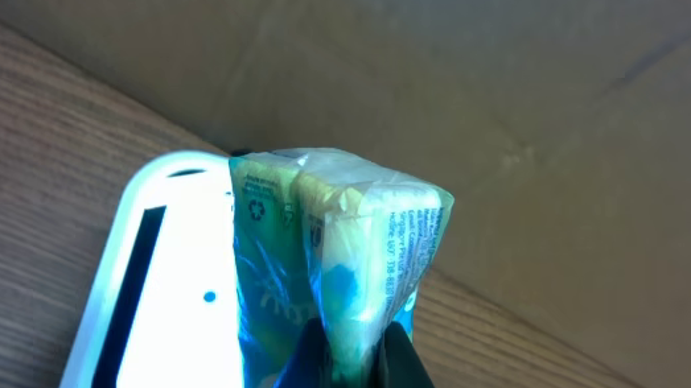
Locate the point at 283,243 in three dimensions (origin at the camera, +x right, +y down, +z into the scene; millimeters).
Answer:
(-13, 11, 94)

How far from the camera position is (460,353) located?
0.925 ft

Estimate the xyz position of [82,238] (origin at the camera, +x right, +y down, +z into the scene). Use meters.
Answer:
(-0.124, 0.021, 0.209)

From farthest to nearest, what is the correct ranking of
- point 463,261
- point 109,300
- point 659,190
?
1. point 463,261
2. point 659,190
3. point 109,300

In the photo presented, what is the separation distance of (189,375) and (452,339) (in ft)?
0.630

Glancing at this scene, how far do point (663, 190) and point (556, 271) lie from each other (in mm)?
90

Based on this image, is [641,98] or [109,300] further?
[641,98]

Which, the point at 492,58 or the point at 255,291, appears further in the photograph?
the point at 492,58

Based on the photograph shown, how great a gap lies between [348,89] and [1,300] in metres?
0.177

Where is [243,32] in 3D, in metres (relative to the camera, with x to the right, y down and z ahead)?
(-0.050, -0.080, 0.213)

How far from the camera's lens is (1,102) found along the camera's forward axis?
0.223m

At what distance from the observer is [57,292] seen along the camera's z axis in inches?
7.60

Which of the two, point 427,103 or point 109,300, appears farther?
point 427,103

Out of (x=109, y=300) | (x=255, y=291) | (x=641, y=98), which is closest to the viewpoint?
(x=255, y=291)

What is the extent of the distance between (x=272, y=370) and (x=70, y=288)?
0.455ft

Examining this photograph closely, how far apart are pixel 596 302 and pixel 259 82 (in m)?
0.268

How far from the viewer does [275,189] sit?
0.303 feet

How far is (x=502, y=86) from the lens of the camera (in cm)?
19.5

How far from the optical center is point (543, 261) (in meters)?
0.276

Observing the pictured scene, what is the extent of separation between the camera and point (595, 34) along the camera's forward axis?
16.7 centimetres

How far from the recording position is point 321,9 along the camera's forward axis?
19.3 cm

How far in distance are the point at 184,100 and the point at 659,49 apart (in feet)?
0.790

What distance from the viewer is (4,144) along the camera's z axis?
21.3 centimetres
